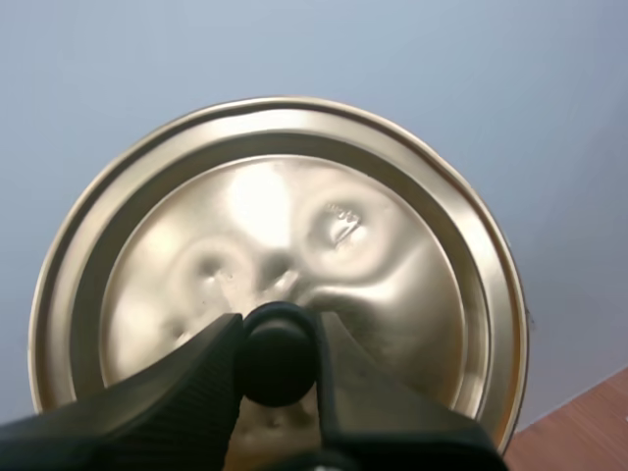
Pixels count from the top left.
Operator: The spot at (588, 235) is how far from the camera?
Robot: 0.493 m
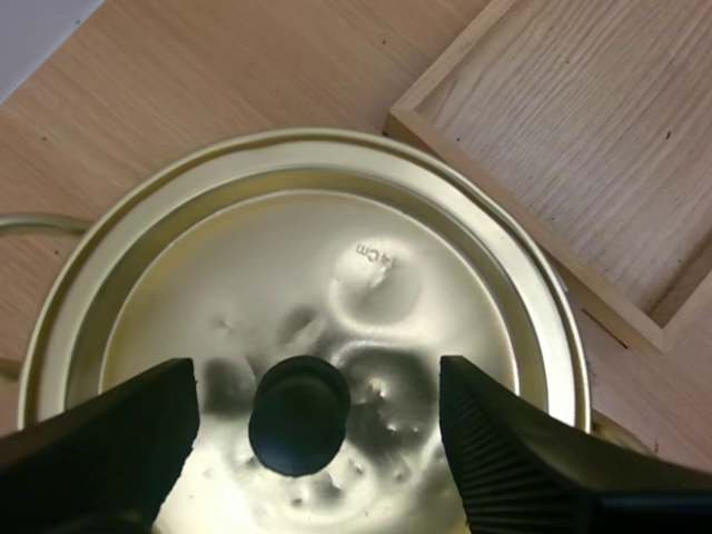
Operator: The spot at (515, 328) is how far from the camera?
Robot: 0.137 m
